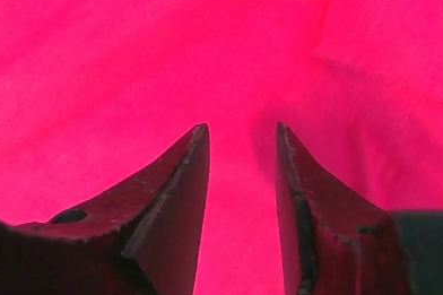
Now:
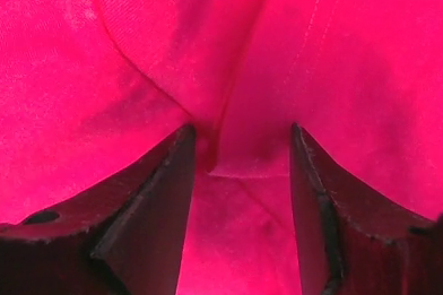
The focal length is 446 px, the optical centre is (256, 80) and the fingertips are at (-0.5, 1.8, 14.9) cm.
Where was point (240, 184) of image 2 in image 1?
[331, 75]
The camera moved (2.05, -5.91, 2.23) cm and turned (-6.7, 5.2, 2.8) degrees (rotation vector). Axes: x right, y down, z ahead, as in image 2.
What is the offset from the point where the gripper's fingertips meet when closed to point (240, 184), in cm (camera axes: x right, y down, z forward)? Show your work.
Same point in image 1: (331, 75)
Lens distortion: small
Corrected for the turn = (331, 75) rotated by (6.7, -5.2, -2.8) degrees = (289, 20)
Shift in y = 20 - 184 = -164 px
Pixels from centre = 20 - 80 = -60 px
Depth = (focal length * move down - pixels from centre * move ahead) / shift = (446 * (-5.91) - (-60) * 2.23) / (-164) = (-2635.86 - (-133.8)) / (-164) = -2502.06 / (-164) = 15.3 cm
Right of the camera = (x - centre x) * depth / focal length = (240 - 256) * 15.3 / 446 = -0.5 cm
Down from the camera = (y - centre y) * depth / focal length = (184 - 80) * 15.3 / 446 = 3.6 cm
From the fingertips = (right, down, depth) - fingertips = (-0.5, 3.6, 15.3) - (-0.5, 1.8, 14.9) = (0.0, 1.8, 0.4) cm
Between the fingers? maybe
